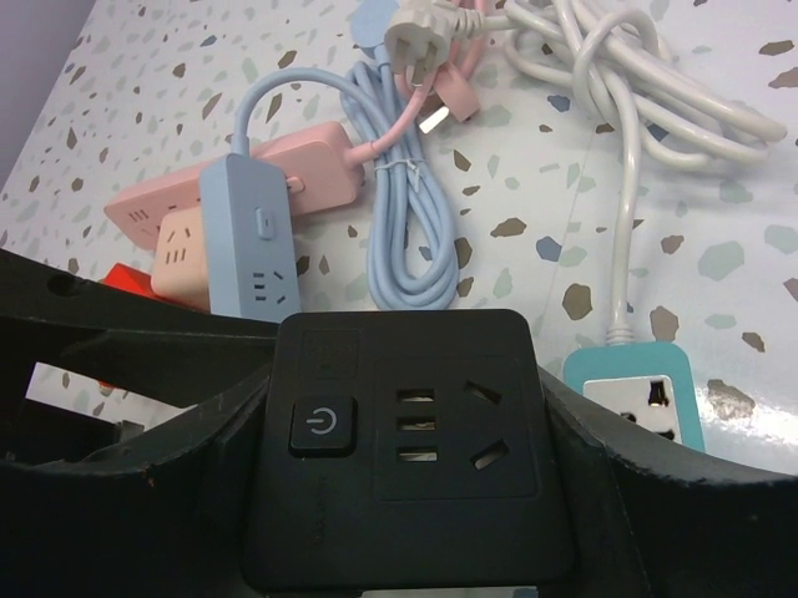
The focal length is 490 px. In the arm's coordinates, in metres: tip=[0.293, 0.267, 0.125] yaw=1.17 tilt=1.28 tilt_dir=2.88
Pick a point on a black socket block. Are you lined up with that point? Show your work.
Black socket block: at (437, 492)
Spot straight below the gripper: (404, 365)
Gap right in the image ~ 0.026 m
Gap up in the image ~ -0.037 m
Image right, in the arm's axes = (cos(yaw), sin(yaw)) = (cos(1.17), sin(1.17)) = (0.390, 0.921)
Image up, in the arm's axes = (-sin(yaw), cos(yaw)) = (-0.921, 0.390)
Move = gap right * image right + gap up * image up = 0.026 * (0.390, 0.921) + (-0.037) * (-0.921, 0.390) = (0.044, 0.010) m
Target = tip + move = (0.293, 0.267) + (0.044, 0.010) = (0.337, 0.277) m
Distance to move = sqrt(0.044**2 + 0.010**2) = 0.045 m
Lined up (within 0.02 m)? 0.045 >= 0.02, so no
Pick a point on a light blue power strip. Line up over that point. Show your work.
Light blue power strip: at (253, 285)
Spot straight below the gripper: (404, 365)
Gap right in the image ~ -0.109 m
Gap up in the image ~ 0.066 m
Image right, in the arm's axes = (cos(yaw), sin(yaw)) = (cos(1.17), sin(1.17)) = (0.390, 0.921)
Image up, in the arm's axes = (-sin(yaw), cos(yaw)) = (-0.921, 0.390)
Move = gap right * image right + gap up * image up = -0.109 * (0.390, 0.921) + 0.066 * (-0.921, 0.390) = (-0.103, -0.075) m
Target = tip + move = (0.293, 0.267) + (-0.103, -0.075) = (0.190, 0.192) m
Distance to move = sqrt((-0.103)**2 + (-0.075)**2) = 0.127 m
Lined up before the move (within 0.02 m)? 0.127 >= 0.02, so no
